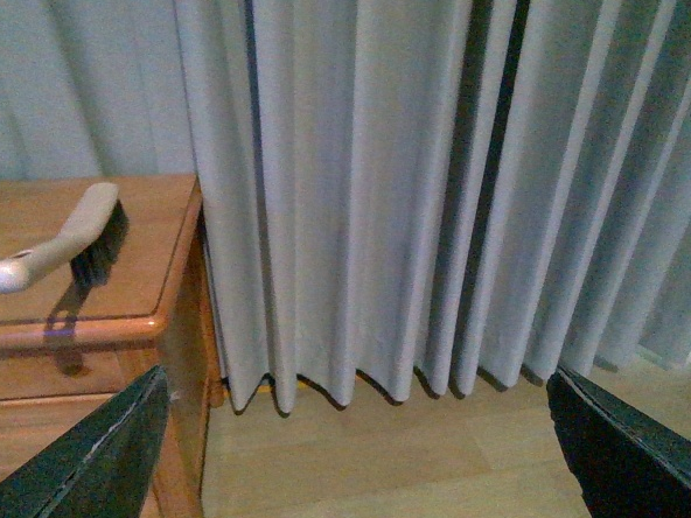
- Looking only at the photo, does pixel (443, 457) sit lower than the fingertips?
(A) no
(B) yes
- (B)
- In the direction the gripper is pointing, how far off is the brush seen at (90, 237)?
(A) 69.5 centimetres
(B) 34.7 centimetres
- (B)
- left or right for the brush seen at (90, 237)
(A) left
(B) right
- (A)
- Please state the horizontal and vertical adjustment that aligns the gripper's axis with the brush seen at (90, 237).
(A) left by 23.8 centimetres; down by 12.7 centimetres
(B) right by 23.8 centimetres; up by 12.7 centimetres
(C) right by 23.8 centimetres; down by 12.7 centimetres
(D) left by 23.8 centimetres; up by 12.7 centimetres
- (A)
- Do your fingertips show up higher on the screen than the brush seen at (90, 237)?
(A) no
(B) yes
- (A)
